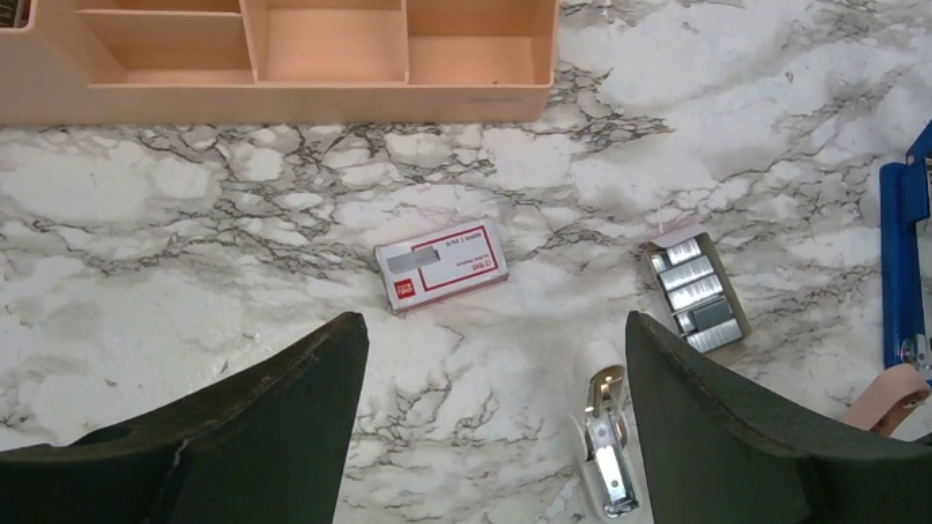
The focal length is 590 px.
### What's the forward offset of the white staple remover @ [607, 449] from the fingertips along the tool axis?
3.7 centimeters

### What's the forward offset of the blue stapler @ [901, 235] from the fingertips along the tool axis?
16.9 centimeters

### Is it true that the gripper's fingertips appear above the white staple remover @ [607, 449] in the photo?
Yes

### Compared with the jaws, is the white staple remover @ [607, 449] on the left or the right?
Right

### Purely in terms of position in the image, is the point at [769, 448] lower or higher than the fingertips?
Lower

